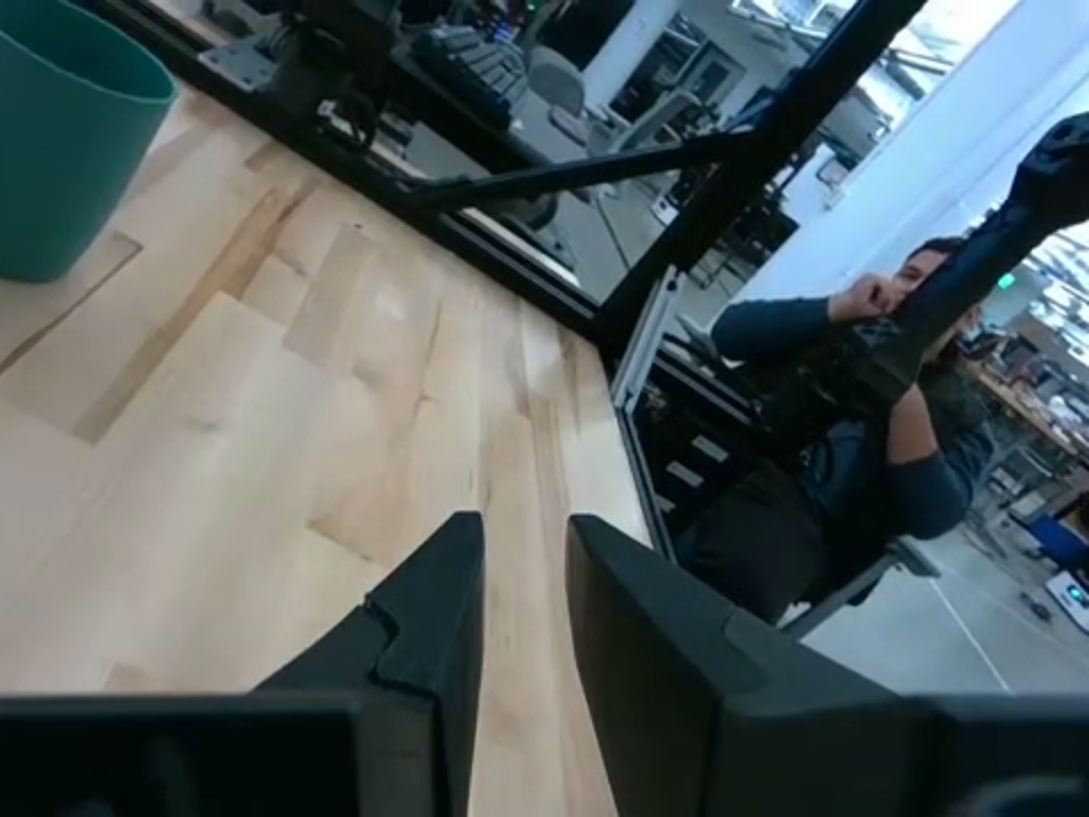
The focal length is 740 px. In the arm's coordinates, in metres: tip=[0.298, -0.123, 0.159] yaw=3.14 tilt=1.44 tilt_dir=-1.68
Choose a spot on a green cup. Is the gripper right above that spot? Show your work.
Green cup: pixel (62, 91)
Where the gripper would land: below the picture
Offset right in the picture ≈ -0.148 m
Offset up in the picture ≈ 0.204 m
Picture right, in the arm's axes = (cos(yaw), sin(yaw)) = (cos(3.14), sin(3.14)) = (-1.000, 0.002)
Picture up, in the arm's axes = (-sin(yaw), cos(yaw)) = (-0.002, -1.000)
Move = offset right · picture right + offset up · picture up = -0.148 · (-1.000, 0.002) + 0.204 · (-0.002, -1.000) = (0.148, -0.204) m
New position = tip + move = (0.298, -0.123) + (0.148, -0.204) = (0.446, -0.327) m
Length of the move = √(0.148² + (-0.204)²) = 0.252 m
Lined up (within 0.02 m)? 0.252 ≥ 0.02, so no
